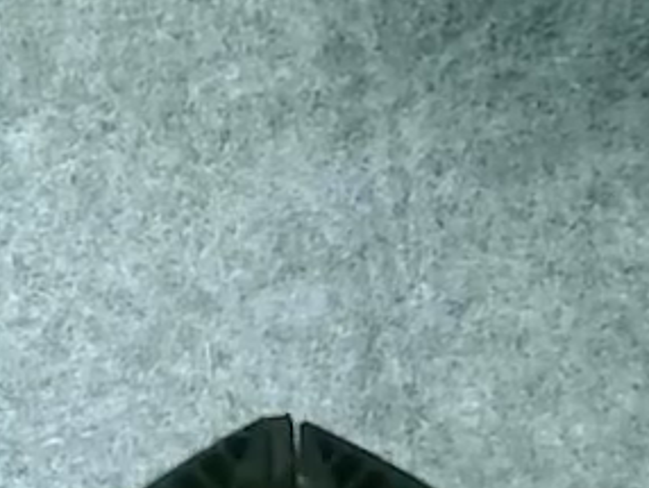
How far away does the spot at pixel x=139, y=273 sit from the point where this was shot, in cm? A rough figure will do. Digits only. 19
What is the true 3D distance from the spot at pixel x=182, y=198 to the spot at pixel x=391, y=150, in cm? A rough figure will do. Digits only. 4
Depth to the spot at pixel x=44, y=162, please. (in cm) A rough figure will do. Digits only. 19
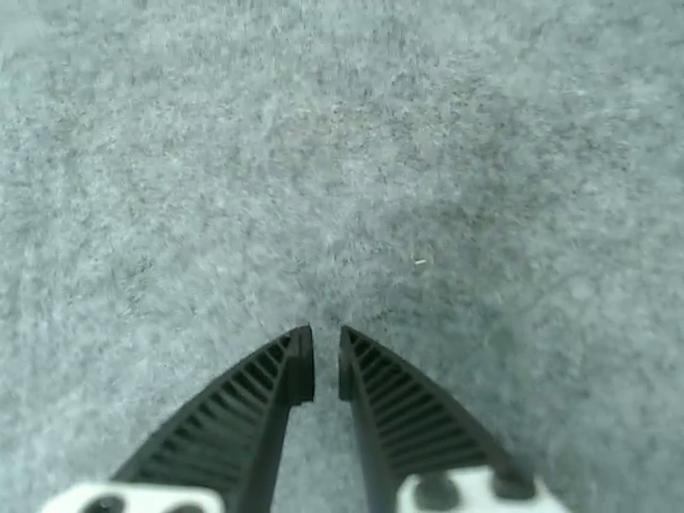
How far away does the spot at pixel x=475, y=328 sit from the point where this was shot, in cm? A rough figure will do. Digits only. 15
What is the true 3D distance from the spot at pixel x=289, y=355 to the spot at pixel x=619, y=277, in cm? A rough figure will do. Digits only. 11
Depth to the spot at pixel x=222, y=99, please. (in cm) A rough figure will do. Digits only. 18
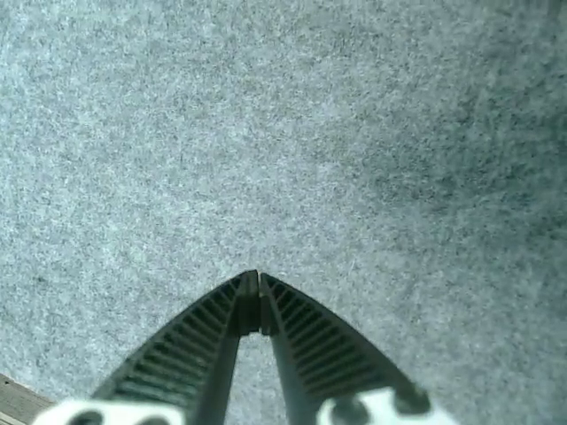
How far away does the spot at pixel x=138, y=411 sit from the point where this was shot, in cm? A rough figure will do. Digits only. 7
What is the true 3D distance from the spot at pixel x=19, y=112 to the spot at pixel x=50, y=380, in cm? A rough figure will do. Digits only. 17
Depth to the spot at pixel x=19, y=112, please. (in cm) A rough figure will do. Digits only. 25
